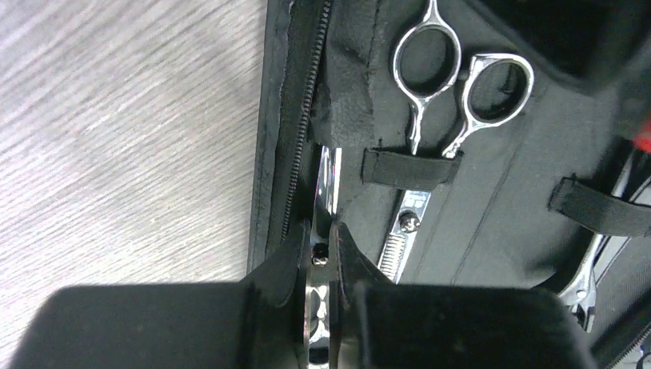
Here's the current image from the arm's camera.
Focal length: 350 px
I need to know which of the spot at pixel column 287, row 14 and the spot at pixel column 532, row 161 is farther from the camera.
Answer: The spot at pixel column 532, row 161.
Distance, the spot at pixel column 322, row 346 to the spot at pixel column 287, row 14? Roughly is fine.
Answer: 17 centimeters.
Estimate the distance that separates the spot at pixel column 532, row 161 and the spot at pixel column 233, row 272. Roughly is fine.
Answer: 16 centimeters.
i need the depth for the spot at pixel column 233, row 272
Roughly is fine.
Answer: 18 centimeters.
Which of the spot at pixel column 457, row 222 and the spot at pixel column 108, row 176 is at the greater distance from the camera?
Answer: The spot at pixel column 457, row 222.
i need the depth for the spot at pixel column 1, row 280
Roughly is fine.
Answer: 17 centimeters.
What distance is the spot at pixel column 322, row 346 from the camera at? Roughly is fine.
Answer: 20 centimeters.
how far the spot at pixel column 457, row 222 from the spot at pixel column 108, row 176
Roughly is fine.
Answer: 16 centimeters.
